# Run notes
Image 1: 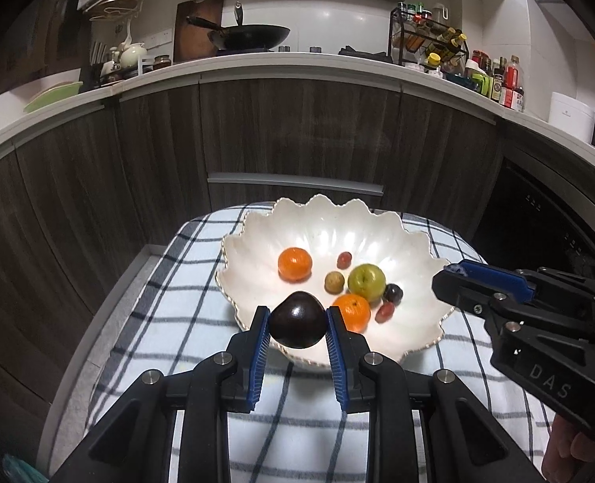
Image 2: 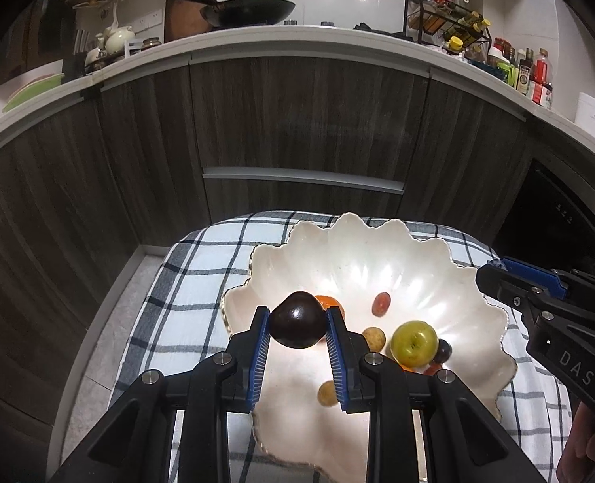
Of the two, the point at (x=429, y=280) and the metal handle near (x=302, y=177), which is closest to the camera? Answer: point at (x=429, y=280)
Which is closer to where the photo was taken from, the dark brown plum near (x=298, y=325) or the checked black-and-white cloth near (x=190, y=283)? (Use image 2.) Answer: dark brown plum
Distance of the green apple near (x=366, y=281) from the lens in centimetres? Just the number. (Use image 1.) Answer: 27.3
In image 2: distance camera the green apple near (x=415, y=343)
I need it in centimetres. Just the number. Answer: 18.6
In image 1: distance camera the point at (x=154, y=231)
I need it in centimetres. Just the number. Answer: 93.7
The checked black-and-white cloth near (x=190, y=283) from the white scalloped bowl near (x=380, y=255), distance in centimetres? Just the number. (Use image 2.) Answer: 24.0
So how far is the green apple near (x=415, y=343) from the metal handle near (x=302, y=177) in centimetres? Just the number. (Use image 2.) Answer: 54.3
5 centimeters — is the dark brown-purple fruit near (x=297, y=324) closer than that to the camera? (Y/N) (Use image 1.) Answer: N
